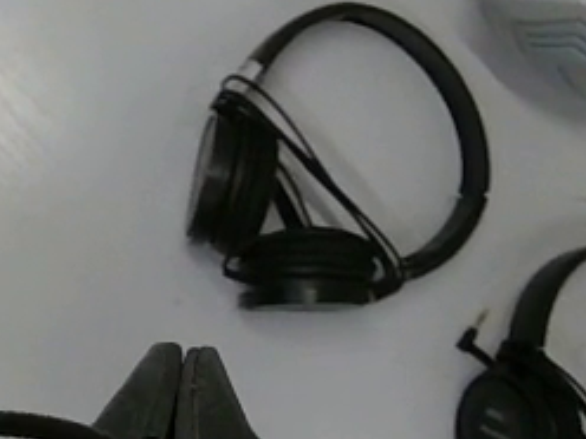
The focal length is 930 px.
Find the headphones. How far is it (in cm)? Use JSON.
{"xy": [301, 265], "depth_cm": 42.6}
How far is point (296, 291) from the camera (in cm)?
42.8
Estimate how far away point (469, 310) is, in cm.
51.1
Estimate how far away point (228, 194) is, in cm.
41.8
